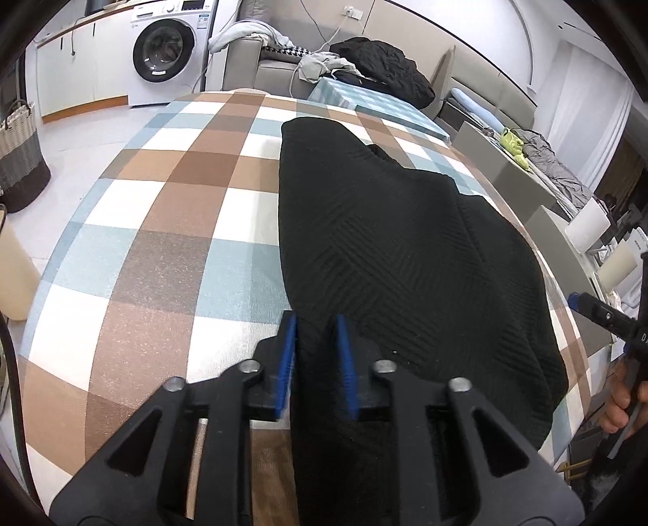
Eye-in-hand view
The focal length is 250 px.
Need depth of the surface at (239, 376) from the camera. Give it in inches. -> Around 2.9 in.
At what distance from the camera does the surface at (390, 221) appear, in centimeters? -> Maybe 22.1 cm.
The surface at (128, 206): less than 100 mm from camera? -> No.
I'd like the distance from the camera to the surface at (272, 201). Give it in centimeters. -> About 23.4 cm.
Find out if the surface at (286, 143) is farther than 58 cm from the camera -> No.
